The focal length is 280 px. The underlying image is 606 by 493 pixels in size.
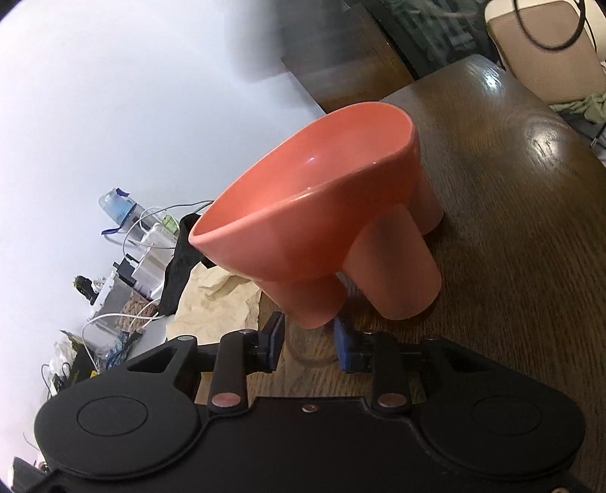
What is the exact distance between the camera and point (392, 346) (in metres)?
0.087

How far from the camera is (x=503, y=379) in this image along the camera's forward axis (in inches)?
2.20

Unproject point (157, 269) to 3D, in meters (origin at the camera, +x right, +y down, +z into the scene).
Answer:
(-0.339, 0.049, 0.550)

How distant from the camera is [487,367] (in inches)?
2.56

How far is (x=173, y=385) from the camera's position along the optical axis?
6.1 cm

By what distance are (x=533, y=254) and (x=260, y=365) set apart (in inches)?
5.91

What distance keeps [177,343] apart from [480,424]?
9.7 centimetres

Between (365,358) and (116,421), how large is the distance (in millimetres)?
83

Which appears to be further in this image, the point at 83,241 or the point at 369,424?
the point at 83,241

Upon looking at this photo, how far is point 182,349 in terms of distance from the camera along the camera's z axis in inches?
3.34

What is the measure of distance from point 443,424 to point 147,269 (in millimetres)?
622

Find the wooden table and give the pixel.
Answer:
(511, 228)

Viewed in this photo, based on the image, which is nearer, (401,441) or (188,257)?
(401,441)

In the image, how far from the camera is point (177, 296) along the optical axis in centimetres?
39.3

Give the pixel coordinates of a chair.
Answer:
(542, 57)

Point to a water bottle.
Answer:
(117, 207)

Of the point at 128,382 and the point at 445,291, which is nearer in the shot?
the point at 128,382

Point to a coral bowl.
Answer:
(314, 212)

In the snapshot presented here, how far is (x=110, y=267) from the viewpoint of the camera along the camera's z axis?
65.2 cm

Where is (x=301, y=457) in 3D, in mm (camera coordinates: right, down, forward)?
(-2, 39, 41)

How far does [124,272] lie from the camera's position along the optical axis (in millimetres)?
599
